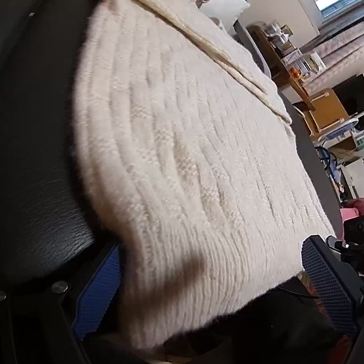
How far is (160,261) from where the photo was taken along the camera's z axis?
11.8 centimetres

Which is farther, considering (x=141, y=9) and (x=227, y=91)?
(x=227, y=91)

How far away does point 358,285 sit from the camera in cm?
6.7

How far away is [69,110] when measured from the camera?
13.0 cm

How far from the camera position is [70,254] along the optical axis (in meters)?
0.102

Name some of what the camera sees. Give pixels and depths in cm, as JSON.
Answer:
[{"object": "cream knit sweater", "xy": [189, 146], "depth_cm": 18.0}]

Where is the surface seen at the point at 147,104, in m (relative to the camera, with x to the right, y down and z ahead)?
(-0.026, -0.056, 0.167)

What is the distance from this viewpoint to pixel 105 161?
0.412 feet

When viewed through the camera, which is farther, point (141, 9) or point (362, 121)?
point (362, 121)

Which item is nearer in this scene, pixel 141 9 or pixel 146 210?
pixel 146 210

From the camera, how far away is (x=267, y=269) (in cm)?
18.6

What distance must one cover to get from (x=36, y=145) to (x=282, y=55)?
59.16 inches

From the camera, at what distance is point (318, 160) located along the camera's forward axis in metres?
0.696

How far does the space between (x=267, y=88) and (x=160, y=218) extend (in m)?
0.429

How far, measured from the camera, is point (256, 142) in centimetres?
29.1

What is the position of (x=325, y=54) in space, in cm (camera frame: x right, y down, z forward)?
(103.1, -94.5, 133.9)

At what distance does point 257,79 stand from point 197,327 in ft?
1.383

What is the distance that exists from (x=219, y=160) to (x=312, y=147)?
675mm
